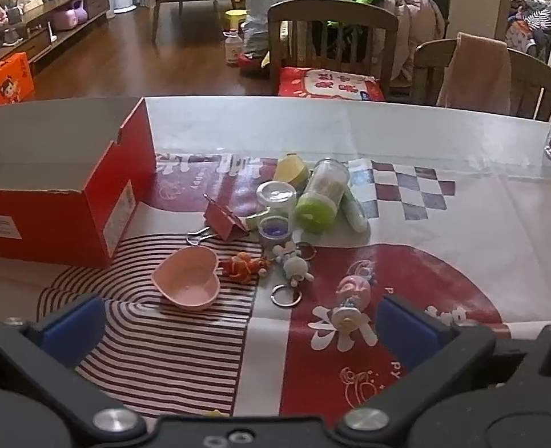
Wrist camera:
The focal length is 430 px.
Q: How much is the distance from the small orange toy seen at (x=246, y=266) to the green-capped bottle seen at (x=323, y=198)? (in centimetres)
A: It's about 11.4 centimeters.
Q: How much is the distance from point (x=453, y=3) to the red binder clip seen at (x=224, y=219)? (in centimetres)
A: It's about 206.2 centimeters.
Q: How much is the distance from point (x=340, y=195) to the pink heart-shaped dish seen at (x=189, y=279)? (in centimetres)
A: It's about 19.5 centimeters.
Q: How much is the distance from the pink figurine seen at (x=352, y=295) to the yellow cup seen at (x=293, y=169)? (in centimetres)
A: It's about 20.8 centimeters.
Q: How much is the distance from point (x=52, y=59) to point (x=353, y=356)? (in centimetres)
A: It's about 373.6 centimeters.
